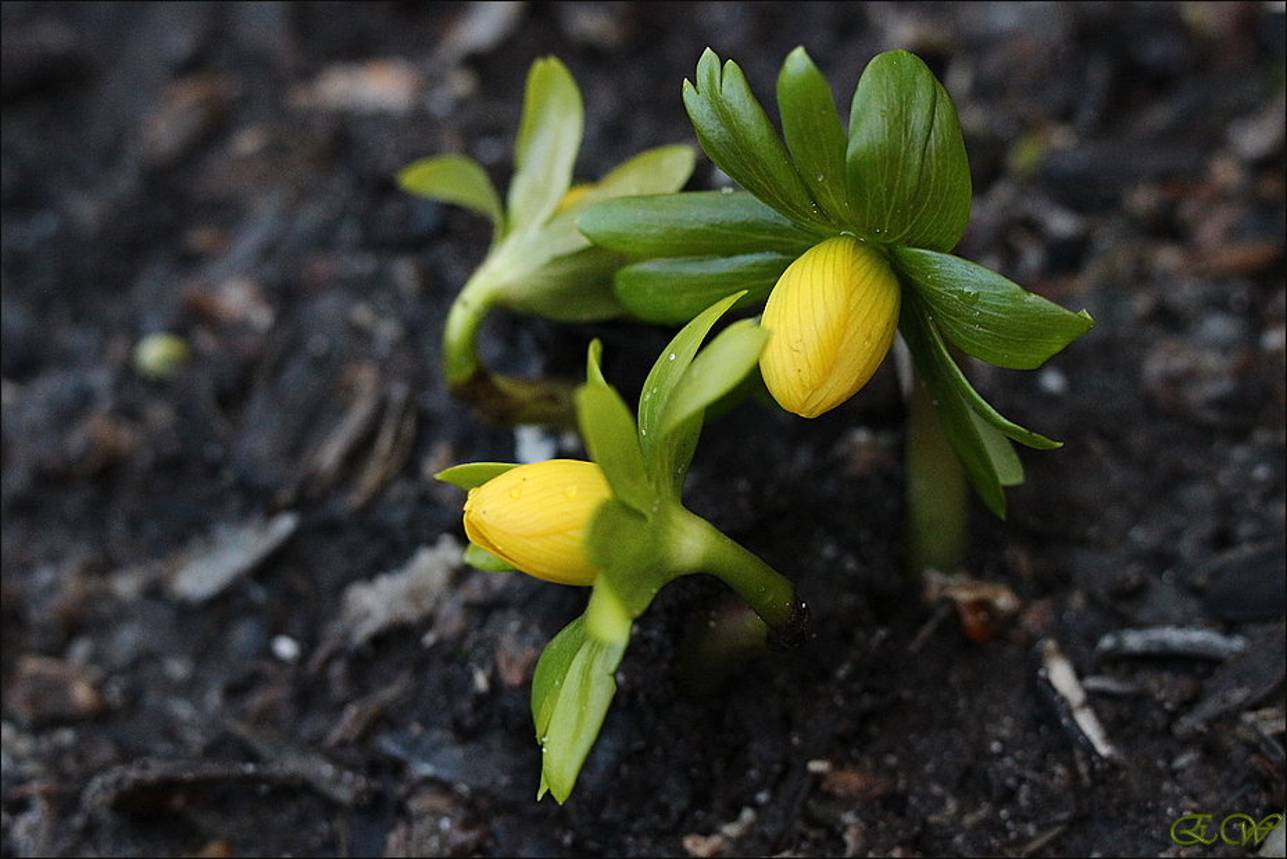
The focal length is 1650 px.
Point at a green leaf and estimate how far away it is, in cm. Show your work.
Pixel: (693, 225)
Edge pixels: (576, 222), (818, 236)
Span in pixels = √((818 − 576)² + (236 − 222)²) = 242 px
Physical span ≈ 1.9 cm
Depth = focal length × physical span ÷ span in pixels = 1650 × 1.9 ÷ 242 = 13.0 cm
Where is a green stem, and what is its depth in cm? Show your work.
Pixel: (932, 490)
Edge pixels: (918, 375), (939, 571)
Span in pixels = √((939 − 918)² + (571 − 375)²) = 197 px
Physical span ≈ 1.8 cm
Depth = focal length × physical span ÷ span in pixels = 1650 × 1.8 ÷ 197 = 15.1 cm
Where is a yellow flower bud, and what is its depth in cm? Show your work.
Pixel: (828, 325)
Edge pixels: (792, 411), (864, 243)
Span in pixels = √((864 − 792)² + (411 − 243)²) = 183 px
Physical span ≈ 1.4 cm
Depth = focal length × physical span ÷ span in pixels = 1650 × 1.4 ÷ 183 = 12.6 cm
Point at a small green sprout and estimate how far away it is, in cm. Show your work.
Pixel: (857, 207)
Edge pixels: (686, 103), (1057, 444)
Span in pixels = √((1057 − 686)² + (444 − 103)²) = 504 px
Physical span ≈ 3.8 cm
Depth = focal length × physical span ÷ span in pixels = 1650 × 3.8 ÷ 504 = 12.4 cm
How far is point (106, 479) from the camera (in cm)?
18.0
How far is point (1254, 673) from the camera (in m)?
0.144
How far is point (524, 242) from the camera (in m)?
0.151
